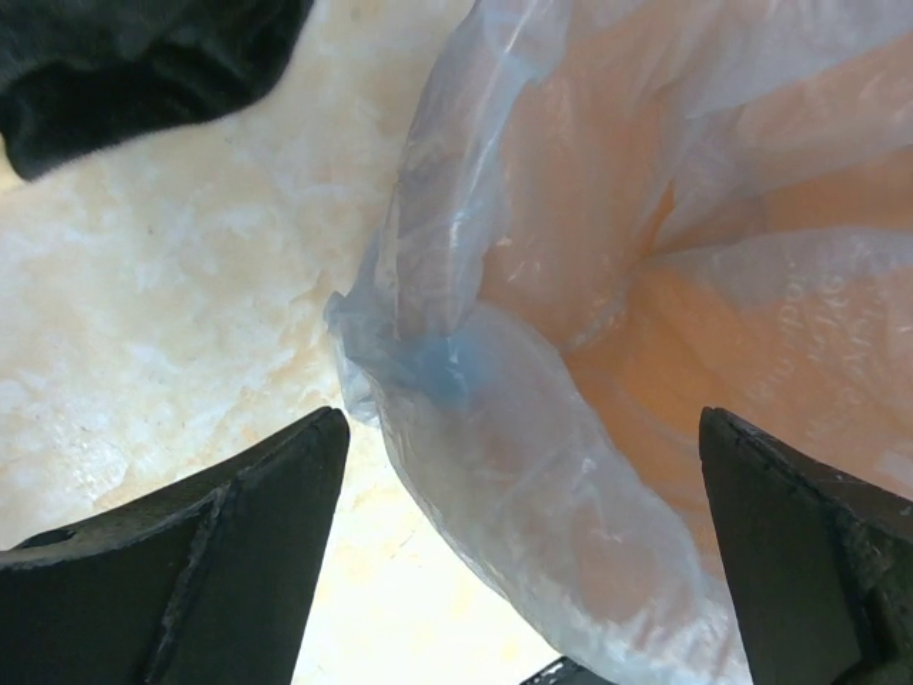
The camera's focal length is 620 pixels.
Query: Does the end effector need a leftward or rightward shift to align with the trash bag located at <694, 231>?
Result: right
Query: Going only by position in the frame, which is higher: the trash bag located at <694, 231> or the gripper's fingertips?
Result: the trash bag located at <694, 231>
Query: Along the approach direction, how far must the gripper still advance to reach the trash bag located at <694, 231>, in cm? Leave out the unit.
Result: 19.2
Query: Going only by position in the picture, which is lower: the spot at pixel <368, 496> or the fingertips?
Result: the spot at pixel <368, 496>
